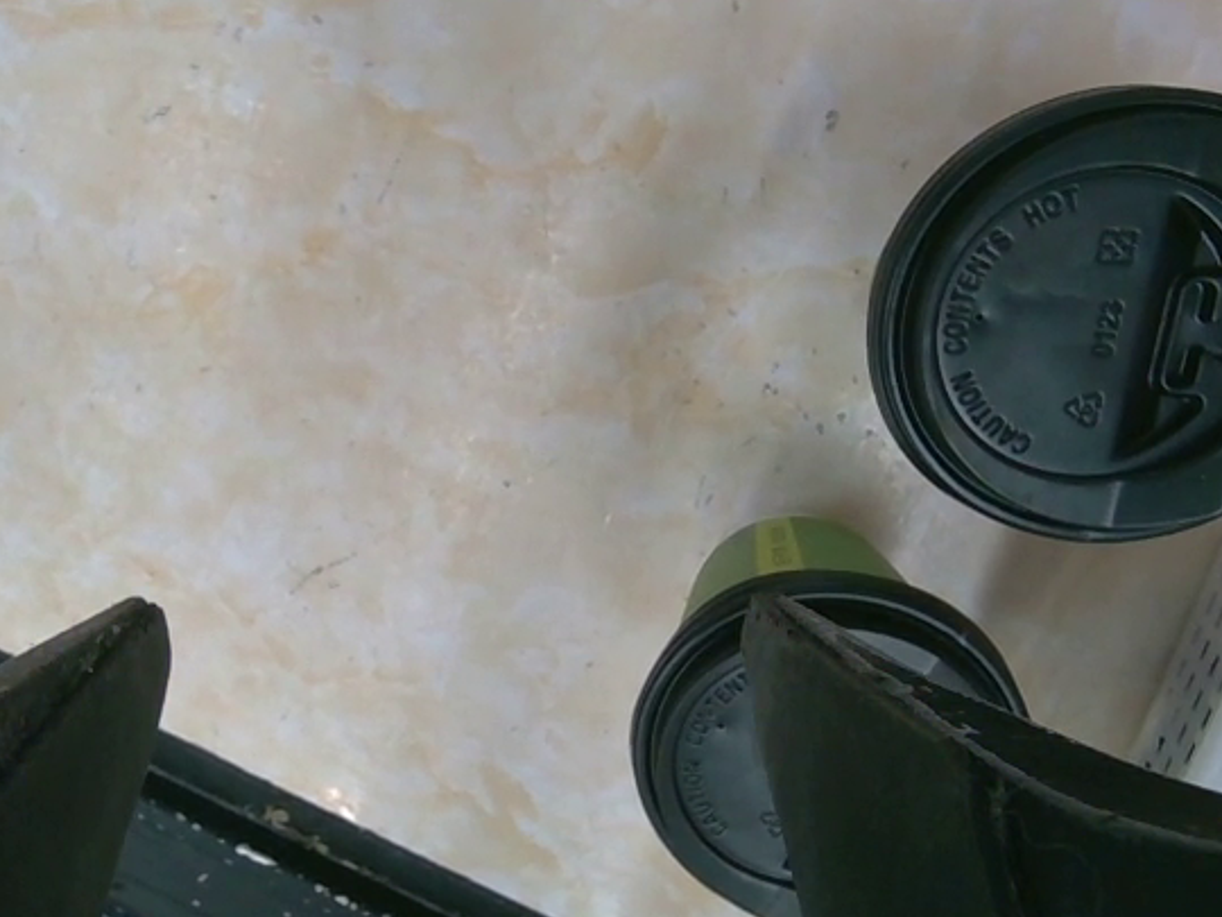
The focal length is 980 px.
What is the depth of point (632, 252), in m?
0.316
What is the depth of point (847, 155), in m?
0.295
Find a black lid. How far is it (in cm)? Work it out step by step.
Location: (1137, 286)
Endpoints: (1129, 89), (1129, 537)
Size in the image = 537 − 89 = 448 px
True size ≈ 8.6 cm
Depth = focal length × true size ÷ size in the image = 980 × 8.6 ÷ 448 = 18.8 cm
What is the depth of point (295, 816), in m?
0.408
